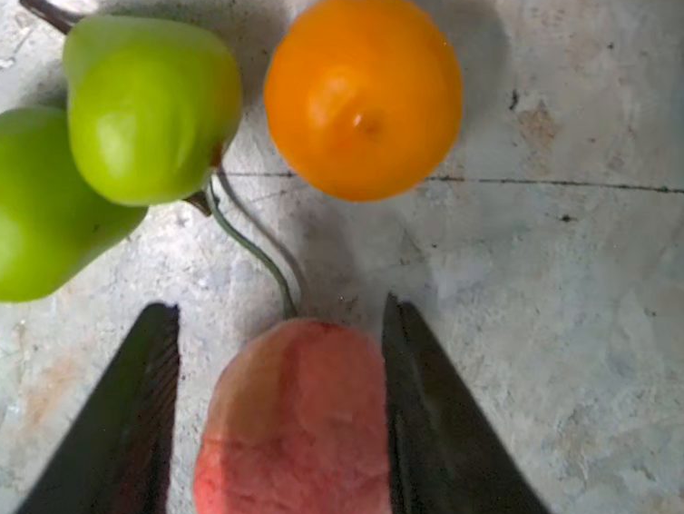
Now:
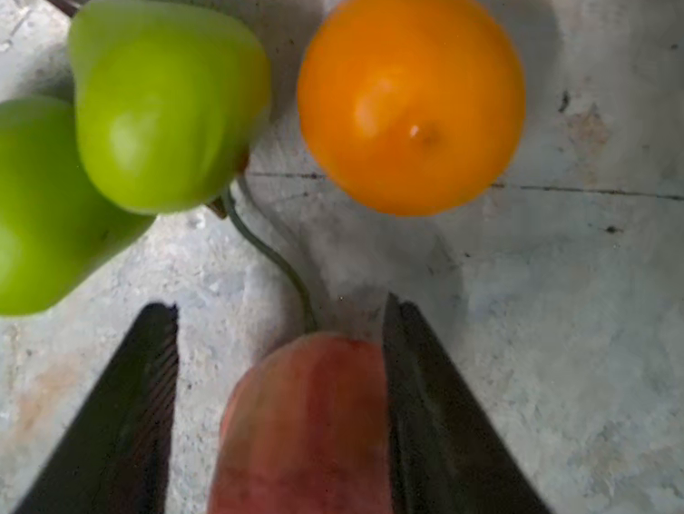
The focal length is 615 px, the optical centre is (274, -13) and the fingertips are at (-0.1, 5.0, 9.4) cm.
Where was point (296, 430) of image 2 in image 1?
[270, 400]
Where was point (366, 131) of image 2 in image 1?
[318, 123]
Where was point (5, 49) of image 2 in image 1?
[10, 65]
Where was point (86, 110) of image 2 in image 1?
[76, 113]
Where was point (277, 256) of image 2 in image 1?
[257, 249]
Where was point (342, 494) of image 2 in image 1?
[310, 456]
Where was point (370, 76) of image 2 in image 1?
[321, 75]
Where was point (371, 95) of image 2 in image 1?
[322, 92]
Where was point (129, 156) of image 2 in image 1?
[113, 152]
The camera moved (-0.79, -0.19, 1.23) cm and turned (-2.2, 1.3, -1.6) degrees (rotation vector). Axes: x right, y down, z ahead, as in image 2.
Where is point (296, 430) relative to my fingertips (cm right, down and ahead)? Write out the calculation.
In image 1: (270, 400)
Lens distortion: small
Corrected for the turn = (270, 400) rotated by (2.2, -1.3, 1.6) degrees = (245, 366)
Parallax in y = 366 - 430 = -64 px
Pixels from centre = 366 - (-13) = 379 px
Depth = (focal length * move down - pixels from centre * move ahead) / parallax = (615 * (-0.19) - 379 * 1.23) / (-64) = (-116.85 - 466.17) / (-64) = -583.02 / (-64) = 9.1 cm
Right of the camera: about 0.3 cm
Down from the camera: about 6.2 cm
From the fingertips = (right, down, depth) - fingertips = (0.3, 6.2, 9.1) - (-0.1, 5.0, 9.4) = (0.4, 1.2, -0.3) cm
Would closing now pinch that exact spot? yes
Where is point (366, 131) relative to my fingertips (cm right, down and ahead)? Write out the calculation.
In image 1: (318, 123)
Lens distortion: small
Corrected for the turn = (318, 123) rotated by (2.2, -1.3, 1.6) degrees = (300, 99)
Parallax in x = 300 - 366 = -66 px
Pixels from centre = 300 - 274 = 26 px
Depth = (focal length * move right - pixels from centre * move ahead) / parallax = (615 * (-0.79) - 26 * 1.23) / (-66) = (-485.85 - 31.98) / (-66) = -517.83 / (-66) = 7.8 cm
Right of the camera = (x - centre x) * depth / focal length = (366 - 274) * 7.8 / 615 = 1.2 cm
Down from the camera = (y - centre y) * depth / focal length = (131 - (-13)) * 7.8 / 615 = 1.8 cm
From the fingertips = (right, down, depth) - fingertips = (1.2, 1.8, 7.8) - (-0.1, 5.0, 9.4) = (1.3, -3.2, -1.6) cm
Would closing now pinch that exact spot? no
